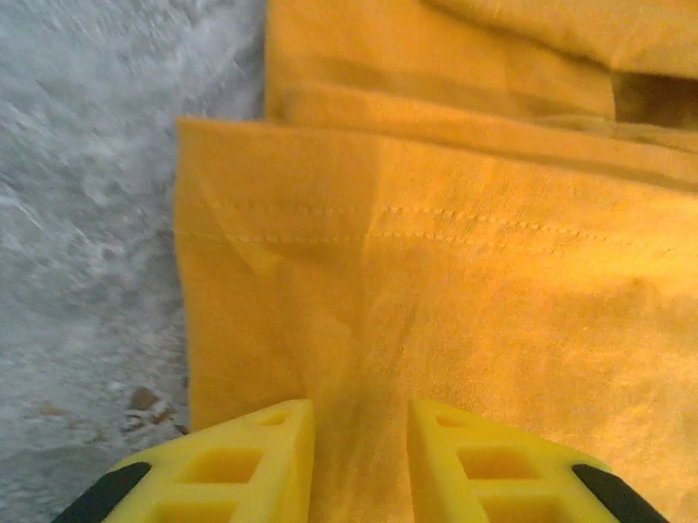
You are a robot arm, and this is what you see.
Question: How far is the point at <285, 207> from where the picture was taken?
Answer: 0.088 meters

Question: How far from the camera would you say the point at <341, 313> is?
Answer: 0.096 meters

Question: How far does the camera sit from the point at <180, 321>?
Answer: 0.093 meters

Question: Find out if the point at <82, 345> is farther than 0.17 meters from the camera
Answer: no

